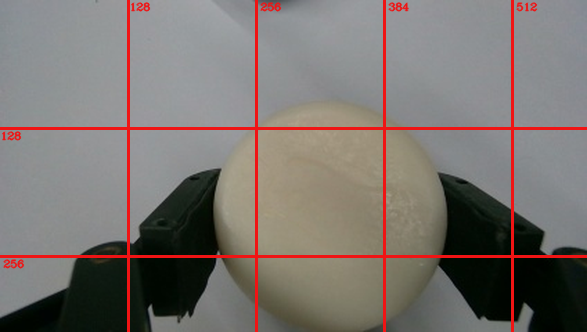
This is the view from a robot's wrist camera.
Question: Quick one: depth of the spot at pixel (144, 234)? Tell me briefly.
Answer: About 6.1 cm.

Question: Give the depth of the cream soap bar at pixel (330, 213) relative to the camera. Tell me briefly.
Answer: Roughly 7.1 cm from the viewpoint.

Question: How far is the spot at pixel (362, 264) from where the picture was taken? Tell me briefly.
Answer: 6.9 cm from the camera.

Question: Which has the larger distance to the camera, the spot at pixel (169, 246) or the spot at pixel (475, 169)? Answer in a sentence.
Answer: That would be the spot at pixel (475, 169).

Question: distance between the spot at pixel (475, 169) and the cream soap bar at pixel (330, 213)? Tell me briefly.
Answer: Estimated: 9.6 cm.

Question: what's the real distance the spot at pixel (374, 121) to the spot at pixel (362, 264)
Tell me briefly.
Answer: roughly 3.6 cm

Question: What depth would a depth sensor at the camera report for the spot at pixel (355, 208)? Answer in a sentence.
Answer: It's 7.1 cm away.

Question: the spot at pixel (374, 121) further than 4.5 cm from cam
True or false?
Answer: true

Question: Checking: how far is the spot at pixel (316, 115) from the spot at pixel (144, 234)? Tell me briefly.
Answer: Straight line: 4.9 cm.

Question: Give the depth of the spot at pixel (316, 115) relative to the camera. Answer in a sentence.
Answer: That's 7.9 cm.

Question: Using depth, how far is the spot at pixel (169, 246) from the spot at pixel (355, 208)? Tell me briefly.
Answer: 4.2 cm

